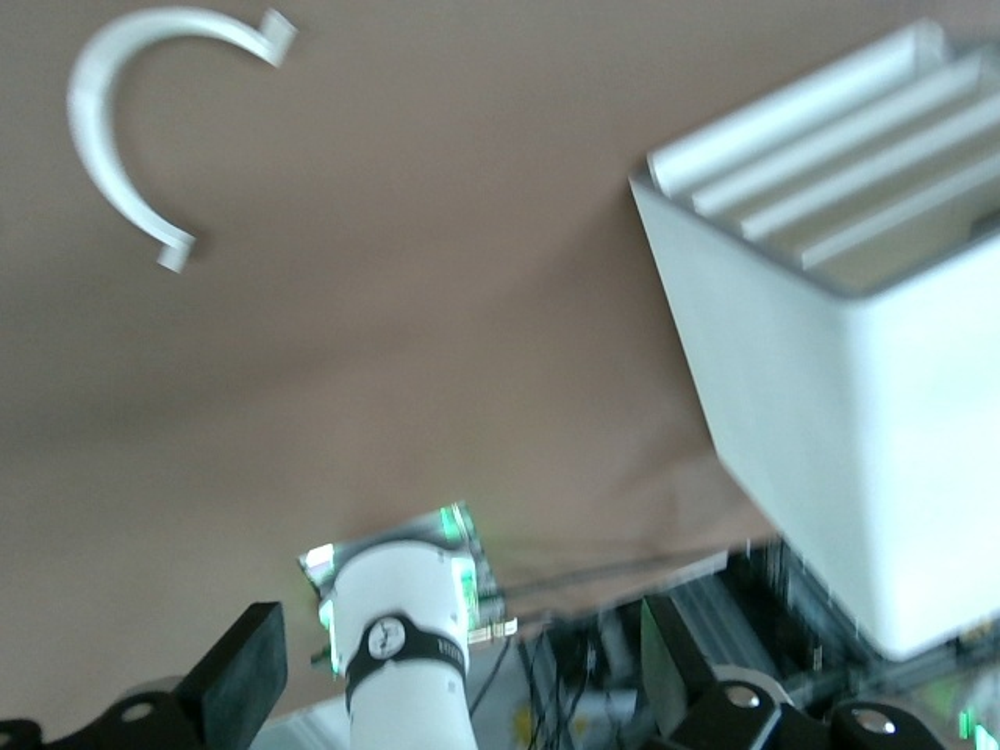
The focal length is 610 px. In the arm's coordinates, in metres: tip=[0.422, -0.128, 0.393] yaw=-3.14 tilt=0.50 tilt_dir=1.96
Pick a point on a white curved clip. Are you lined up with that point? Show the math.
White curved clip: at (133, 32)
Going straight down, the gripper lands at: (390, 212)
Gap right in the image ~ -0.153 m
Gap up in the image ~ 0.133 m
Image right, in the arm's axes = (cos(yaw), sin(yaw)) = (cos(-3.14), sin(-3.14)) = (-1.000, -0.002)
Image up, in the arm's axes = (-sin(yaw), cos(yaw)) = (0.002, -1.000)
Move = gap right * image right + gap up * image up = -0.153 * (-1.000, -0.002) + 0.133 * (0.002, -1.000) = (0.153, -0.133) m
New position = tip + move = (0.422, -0.128) + (0.153, -0.133) = (0.575, -0.261) m
Distance to move = sqrt(0.153**2 + (-0.133)**2) = 0.203 m
Lined up (within 0.02 m)? 0.203 >= 0.02, so no
